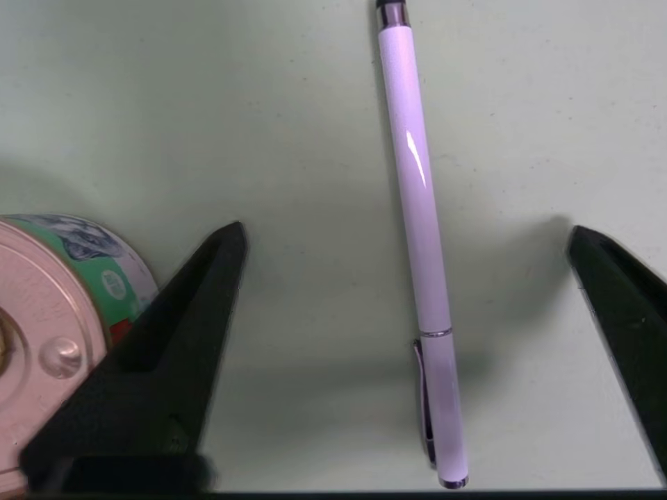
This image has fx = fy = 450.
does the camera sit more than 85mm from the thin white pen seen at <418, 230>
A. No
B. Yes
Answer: B.
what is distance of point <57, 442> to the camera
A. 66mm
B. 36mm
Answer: A.
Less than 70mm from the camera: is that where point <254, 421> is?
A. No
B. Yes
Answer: A.
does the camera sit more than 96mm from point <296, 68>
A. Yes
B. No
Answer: A.
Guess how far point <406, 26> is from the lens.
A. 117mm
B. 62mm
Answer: A.
